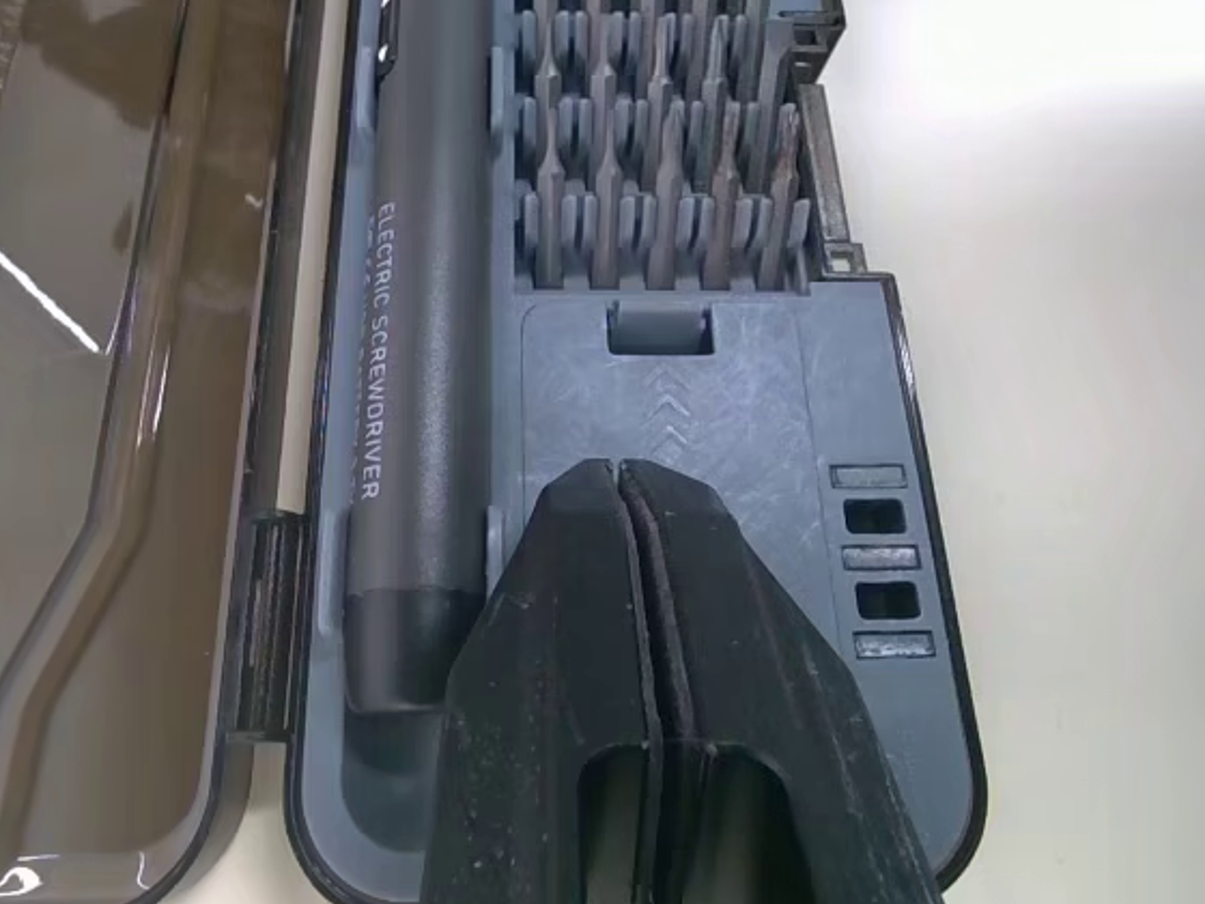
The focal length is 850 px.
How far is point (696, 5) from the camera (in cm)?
13.5
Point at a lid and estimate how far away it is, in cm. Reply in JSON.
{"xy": [65, 95], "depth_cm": 14.9}
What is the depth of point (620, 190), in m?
0.12
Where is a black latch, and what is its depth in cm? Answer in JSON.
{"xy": [270, 636], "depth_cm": 10.9}
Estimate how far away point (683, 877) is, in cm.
6.1
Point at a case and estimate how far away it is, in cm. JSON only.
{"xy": [93, 608], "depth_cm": 11.6}
